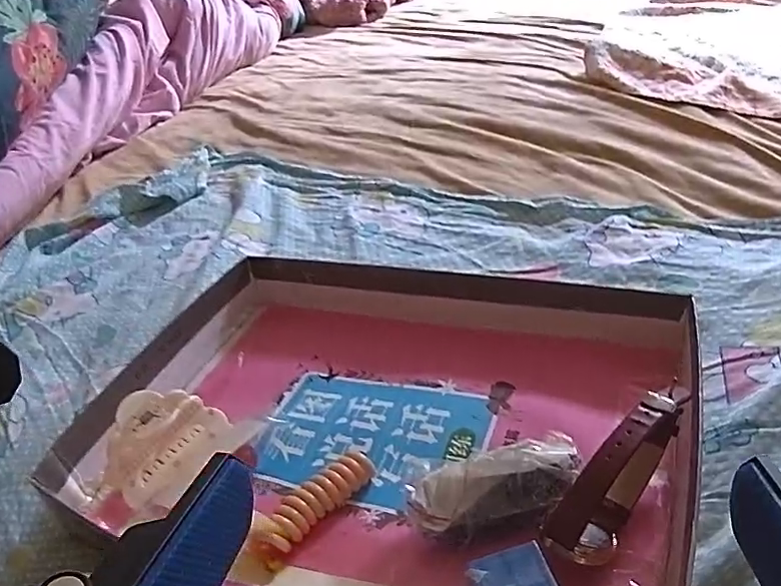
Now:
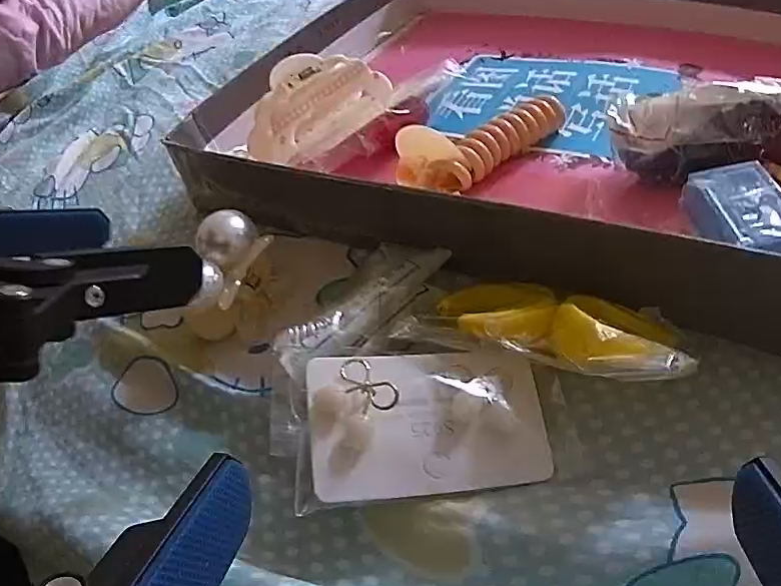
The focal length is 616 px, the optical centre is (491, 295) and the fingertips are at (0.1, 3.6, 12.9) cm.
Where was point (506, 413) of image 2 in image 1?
out of view
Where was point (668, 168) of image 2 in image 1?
[459, 536]
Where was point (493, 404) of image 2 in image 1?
out of view
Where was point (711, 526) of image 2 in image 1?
out of view
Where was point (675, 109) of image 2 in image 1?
[463, 484]
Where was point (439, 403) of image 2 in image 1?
out of view
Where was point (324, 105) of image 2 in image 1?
[166, 446]
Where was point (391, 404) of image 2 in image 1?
out of view
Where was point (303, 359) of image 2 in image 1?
out of view
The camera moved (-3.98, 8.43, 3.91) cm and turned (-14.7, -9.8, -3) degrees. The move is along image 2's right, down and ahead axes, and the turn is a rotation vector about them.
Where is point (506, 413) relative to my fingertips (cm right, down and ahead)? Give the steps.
Same point in image 1: out of view, so can't triangulate
Depth ≈ 16.5 cm
Right of the camera = (x - centre x) × depth / focal length = (506 - 491) × 16.5 / 616 = 0.4 cm
Down from the camera = (y - centre y) × depth / focal length = (413 - 295) × 16.5 / 616 = 3.2 cm
From the fingertips = (right, down, depth) - fingertips = (0.4, 3.2, 16.5) - (0.1, 3.6, 12.9) = (0.3, -0.4, 3.6) cm
Between the fingers? no
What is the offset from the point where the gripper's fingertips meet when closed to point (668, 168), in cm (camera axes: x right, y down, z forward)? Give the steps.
Same point in image 1: (459, 536)
Lens distortion: too large to triangulate
Depth ≈ 22.2 cm
Right of the camera ≈ 6.7 cm
Down from the camera ≈ -4.8 cm
From the fingertips = (right, down, depth) - fingertips = (6.7, -4.8, 22.2) - (0.1, 3.6, 12.9) = (6.6, -8.4, 9.3) cm
Between the fingers? no
